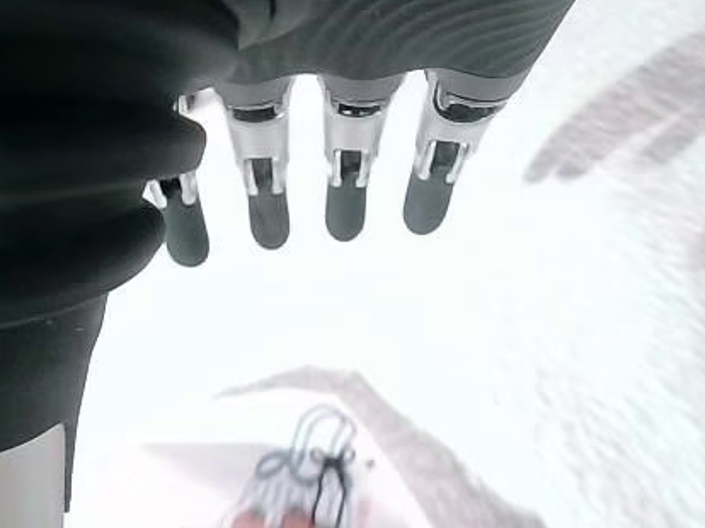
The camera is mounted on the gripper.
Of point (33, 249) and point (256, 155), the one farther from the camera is point (256, 155).
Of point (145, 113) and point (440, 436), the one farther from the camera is point (440, 436).
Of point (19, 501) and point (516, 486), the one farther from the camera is point (516, 486).
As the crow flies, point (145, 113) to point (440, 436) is 7.7 inches.
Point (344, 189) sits 6.6 inches from the camera.
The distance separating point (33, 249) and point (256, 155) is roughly 3.7 inches.
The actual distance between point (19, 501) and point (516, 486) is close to 7.4 inches.
